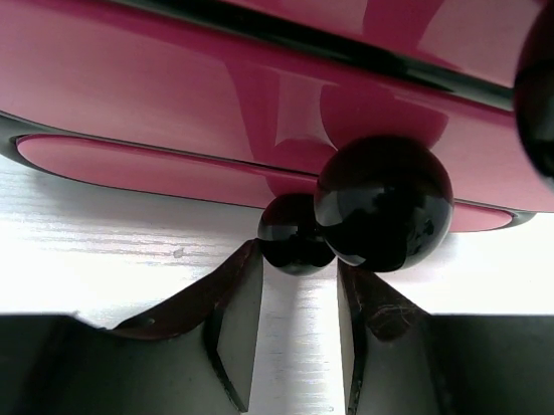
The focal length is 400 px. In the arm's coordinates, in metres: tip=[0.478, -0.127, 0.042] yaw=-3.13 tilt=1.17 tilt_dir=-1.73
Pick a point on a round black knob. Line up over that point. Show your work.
Round black knob: at (383, 195)
Spot straight below the gripper: (300, 251)
Error right in the picture ≈ -0.010 m (measured in the arm's xy plane; from this camera angle, the point appears right of the landing spot)
Error up in the picture ≈ 0.000 m
Picture right, in the arm's axes = (cos(yaw), sin(yaw)) = (cos(-3.13), sin(-3.13)) = (-1.000, -0.012)
Picture up, in the arm's axes = (-sin(yaw), cos(yaw)) = (0.012, -1.000)
Move = error right × picture right + error up × picture up = -0.010 × (-1.000, -0.012) + 0.000 × (0.012, -1.000) = (0.010, 0.000) m
Target = tip + move = (0.478, -0.127) + (0.010, 0.000) = (0.488, -0.127) m
Distance to move = √(0.010² + 0.000²) = 0.010 m
Lined up to begin with (within 0.02 m)? 0.010 < 0.02, so yes
